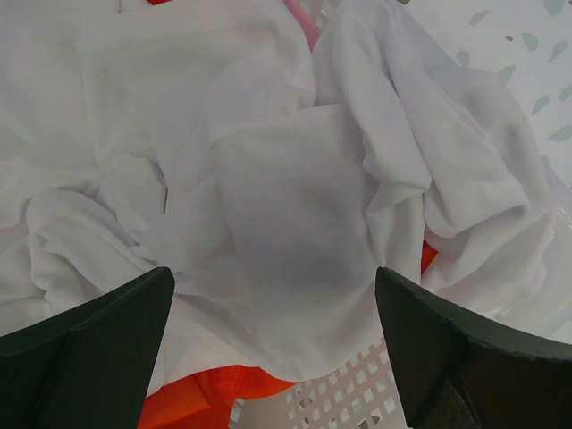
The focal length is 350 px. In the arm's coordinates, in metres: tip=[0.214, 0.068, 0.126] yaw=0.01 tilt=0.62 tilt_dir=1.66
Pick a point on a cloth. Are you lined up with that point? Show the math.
Cloth: pixel (271, 170)
Spot straight below the gripper: (275, 263)
Gap right in the image ~ -0.001 m
Gap up in the image ~ 0.044 m
Image right, in the arm's axes = (cos(yaw), sin(yaw)) = (cos(0.01), sin(0.01)) = (1.000, 0.010)
Image up, in the arm's axes = (-sin(yaw), cos(yaw)) = (-0.010, 1.000)
Move = gap right * image right + gap up * image up = -0.001 * (1.000, 0.010) + 0.044 * (-0.010, 1.000) = (-0.001, 0.044) m
Target = tip + move = (0.214, 0.068) + (-0.001, 0.044) = (0.213, 0.112) m
Length of the move = sqrt((-0.001)**2 + 0.044**2) = 0.044 m
Lined up (within 0.02 m)? 0.044 >= 0.02, so no
